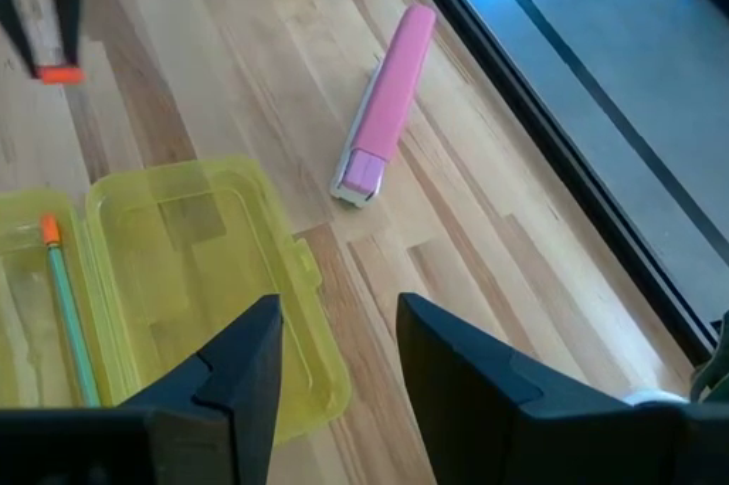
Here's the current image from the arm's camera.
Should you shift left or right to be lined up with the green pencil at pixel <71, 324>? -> left
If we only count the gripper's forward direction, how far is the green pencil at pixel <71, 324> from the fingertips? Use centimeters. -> 18.3 centimeters
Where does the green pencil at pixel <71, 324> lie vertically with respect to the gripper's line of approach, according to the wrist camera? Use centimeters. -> 11.6 centimeters down
